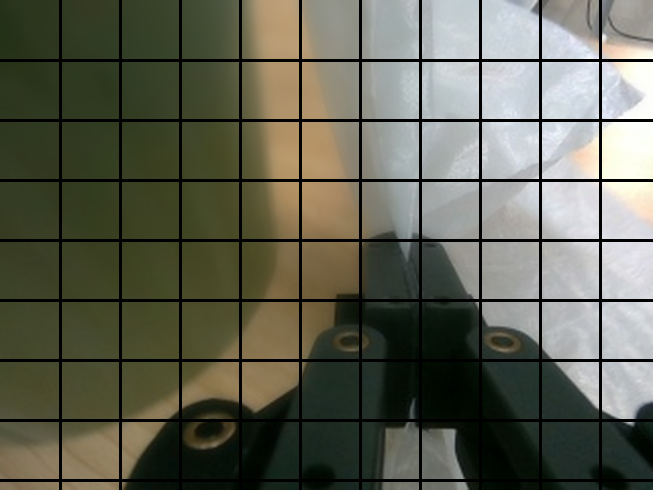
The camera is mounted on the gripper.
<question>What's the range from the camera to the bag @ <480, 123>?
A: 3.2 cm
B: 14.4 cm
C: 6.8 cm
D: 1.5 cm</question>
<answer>B</answer>
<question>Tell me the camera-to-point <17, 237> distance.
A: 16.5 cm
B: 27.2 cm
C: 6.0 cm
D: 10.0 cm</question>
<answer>D</answer>
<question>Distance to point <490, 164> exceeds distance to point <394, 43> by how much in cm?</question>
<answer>2.2 cm.</answer>
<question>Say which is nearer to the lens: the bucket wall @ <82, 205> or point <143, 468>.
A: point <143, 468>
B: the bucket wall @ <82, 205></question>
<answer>A</answer>
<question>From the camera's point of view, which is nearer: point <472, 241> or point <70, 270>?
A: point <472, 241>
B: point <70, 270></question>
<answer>B</answer>
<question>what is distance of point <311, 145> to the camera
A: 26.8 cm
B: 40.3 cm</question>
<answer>A</answer>
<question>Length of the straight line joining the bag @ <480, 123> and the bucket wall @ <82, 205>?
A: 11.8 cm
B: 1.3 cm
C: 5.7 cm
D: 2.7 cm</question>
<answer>A</answer>
